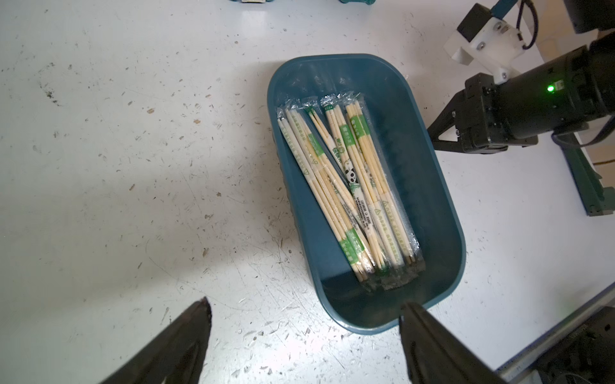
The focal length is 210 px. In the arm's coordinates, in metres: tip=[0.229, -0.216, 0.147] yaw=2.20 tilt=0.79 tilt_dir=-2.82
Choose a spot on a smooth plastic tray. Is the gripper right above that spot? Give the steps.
Smooth plastic tray: at (366, 312)
Spot straight below the gripper: (268, 280)
Offset right in the picture ~ 0.086 m
Offset up in the picture ~ -0.026 m
Picture right, in the arm's axes = (cos(yaw), sin(yaw)) = (cos(2.20), sin(2.20)) = (-0.589, 0.808)
Picture up, in the arm's axes = (-sin(yaw), cos(yaw)) = (-0.808, -0.589)
Move = offset right * picture right + offset up * picture up = 0.086 * (-0.589, 0.808) + (-0.026) * (-0.808, -0.589) = (-0.030, 0.085) m
Goal = tip + move = (0.229, -0.216) + (-0.030, 0.085) = (0.199, -0.131) m
Distance to move = sqrt((-0.030)**2 + 0.085**2) = 0.090 m
Lined up (within 0.02 m)? 0.090 >= 0.02, so no
